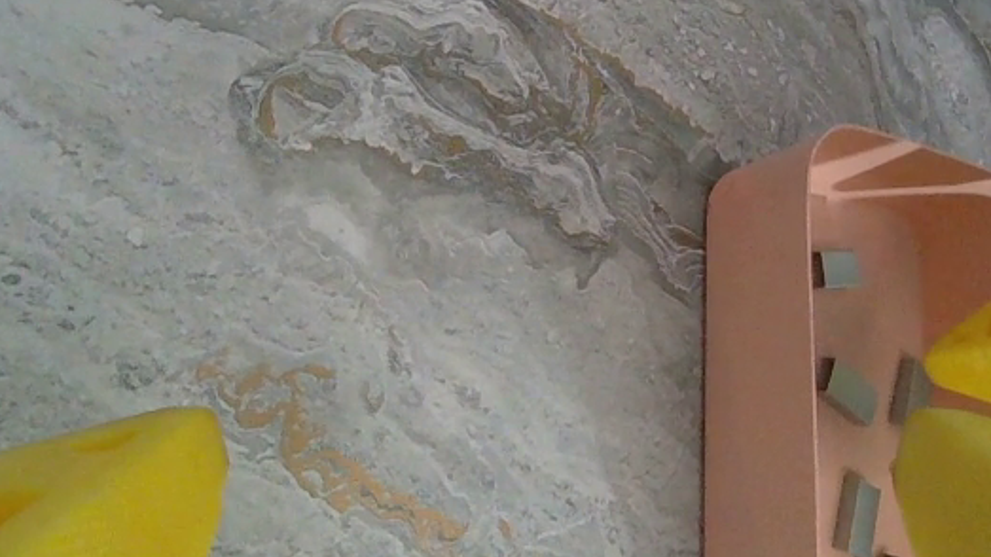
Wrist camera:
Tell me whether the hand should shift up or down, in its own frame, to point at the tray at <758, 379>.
down

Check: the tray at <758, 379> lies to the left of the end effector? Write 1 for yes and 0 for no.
0

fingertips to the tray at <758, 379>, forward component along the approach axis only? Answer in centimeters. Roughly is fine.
8 centimeters

